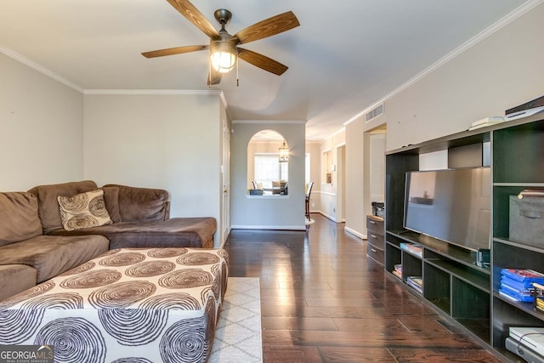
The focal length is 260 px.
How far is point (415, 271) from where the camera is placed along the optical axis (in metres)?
2.76

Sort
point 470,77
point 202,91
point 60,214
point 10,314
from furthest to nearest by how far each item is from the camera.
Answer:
point 202,91
point 60,214
point 470,77
point 10,314

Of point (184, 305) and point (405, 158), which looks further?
point (405, 158)

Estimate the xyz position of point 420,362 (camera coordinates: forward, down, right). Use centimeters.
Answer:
(161, 113, 93)

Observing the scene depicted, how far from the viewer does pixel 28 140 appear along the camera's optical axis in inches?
117

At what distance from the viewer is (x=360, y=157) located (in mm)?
5051

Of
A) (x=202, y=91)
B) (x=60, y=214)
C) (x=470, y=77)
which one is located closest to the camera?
(x=470, y=77)

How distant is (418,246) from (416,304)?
0.55 meters

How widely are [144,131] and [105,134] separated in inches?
23.3

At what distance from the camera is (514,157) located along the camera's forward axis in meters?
1.67

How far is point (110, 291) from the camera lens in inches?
58.8

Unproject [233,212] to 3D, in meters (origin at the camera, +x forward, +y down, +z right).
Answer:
(5.80, 0.71, -0.87)

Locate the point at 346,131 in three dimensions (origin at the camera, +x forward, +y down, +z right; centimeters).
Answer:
(593, -116, 171)

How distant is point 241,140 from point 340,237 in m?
2.96

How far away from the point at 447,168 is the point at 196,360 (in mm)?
2658

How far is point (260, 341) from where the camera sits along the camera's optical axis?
180cm

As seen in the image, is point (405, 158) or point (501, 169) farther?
point (405, 158)

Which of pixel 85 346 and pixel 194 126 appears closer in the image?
pixel 85 346

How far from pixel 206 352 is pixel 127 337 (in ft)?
1.37

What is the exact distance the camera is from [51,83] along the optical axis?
3295mm

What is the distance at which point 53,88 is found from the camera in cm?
332

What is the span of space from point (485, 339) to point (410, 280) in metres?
0.88

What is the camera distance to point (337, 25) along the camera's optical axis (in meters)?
2.21
